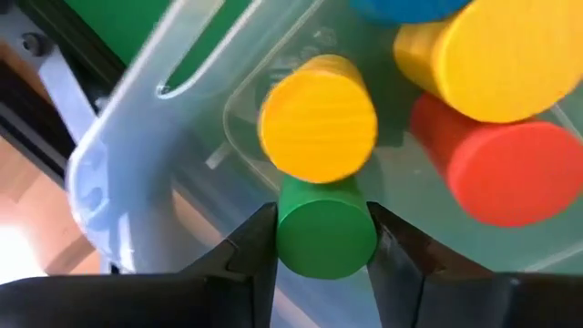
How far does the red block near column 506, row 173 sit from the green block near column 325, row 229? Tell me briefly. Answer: Estimated: 4.7 cm.
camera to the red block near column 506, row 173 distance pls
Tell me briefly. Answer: 6.6 cm.
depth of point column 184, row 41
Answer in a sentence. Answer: Point column 184, row 41 sits about 6.9 cm away.
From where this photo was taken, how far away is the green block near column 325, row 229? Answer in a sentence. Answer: That's 8.6 cm.
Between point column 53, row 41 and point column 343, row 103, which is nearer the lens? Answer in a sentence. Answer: That would be point column 343, row 103.
